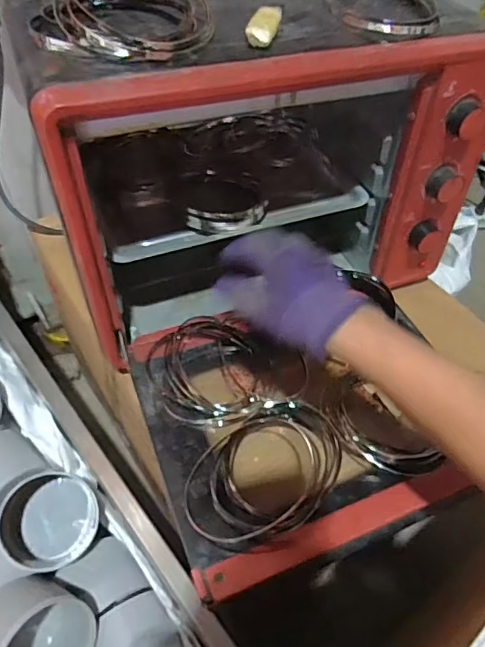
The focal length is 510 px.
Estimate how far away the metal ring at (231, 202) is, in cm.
58.9
